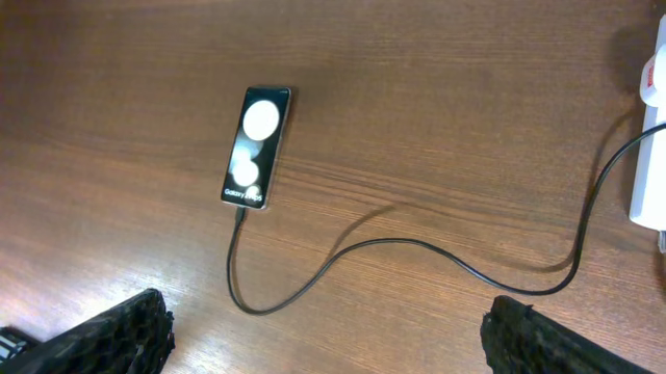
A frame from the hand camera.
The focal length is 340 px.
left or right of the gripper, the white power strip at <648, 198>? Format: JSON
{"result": "right"}
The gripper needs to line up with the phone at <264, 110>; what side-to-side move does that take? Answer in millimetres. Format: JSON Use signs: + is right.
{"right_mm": -91}
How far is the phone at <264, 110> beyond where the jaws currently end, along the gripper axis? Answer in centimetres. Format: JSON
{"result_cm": 38.7}
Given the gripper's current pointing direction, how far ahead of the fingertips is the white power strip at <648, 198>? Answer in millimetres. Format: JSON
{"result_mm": 186}
